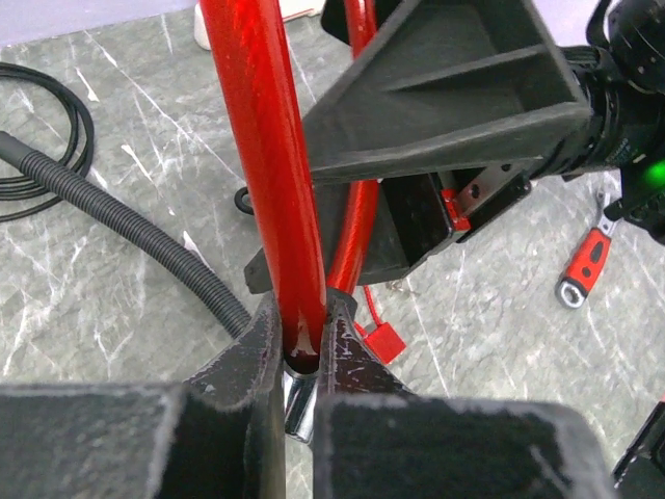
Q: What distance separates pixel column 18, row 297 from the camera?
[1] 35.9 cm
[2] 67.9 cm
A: [1] 35.9 cm
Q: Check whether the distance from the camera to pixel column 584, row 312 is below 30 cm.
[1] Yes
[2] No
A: [2] No
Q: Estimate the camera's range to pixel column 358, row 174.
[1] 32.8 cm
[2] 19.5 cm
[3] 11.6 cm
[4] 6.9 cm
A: [3] 11.6 cm
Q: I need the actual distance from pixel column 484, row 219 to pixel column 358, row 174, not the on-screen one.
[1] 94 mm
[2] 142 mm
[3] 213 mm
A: [1] 94 mm
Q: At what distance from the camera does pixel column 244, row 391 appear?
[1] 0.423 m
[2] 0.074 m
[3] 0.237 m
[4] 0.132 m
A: [2] 0.074 m
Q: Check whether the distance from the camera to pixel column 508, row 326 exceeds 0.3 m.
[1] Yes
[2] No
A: [1] Yes
